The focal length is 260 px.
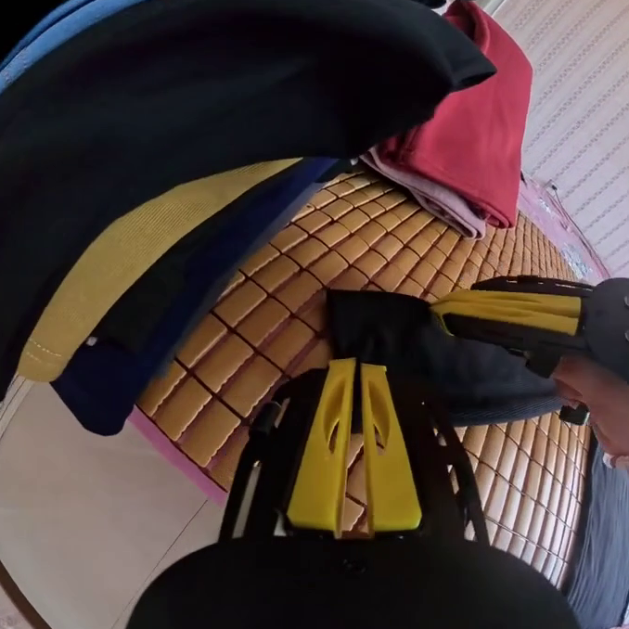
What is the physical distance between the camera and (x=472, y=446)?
283mm

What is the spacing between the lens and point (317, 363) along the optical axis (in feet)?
0.985

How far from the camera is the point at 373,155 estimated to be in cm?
48.5

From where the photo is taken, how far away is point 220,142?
11.5 centimetres

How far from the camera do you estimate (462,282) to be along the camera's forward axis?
0.446 metres

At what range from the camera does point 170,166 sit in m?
0.109

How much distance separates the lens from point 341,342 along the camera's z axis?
1.007 feet

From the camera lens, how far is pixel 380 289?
0.382 meters
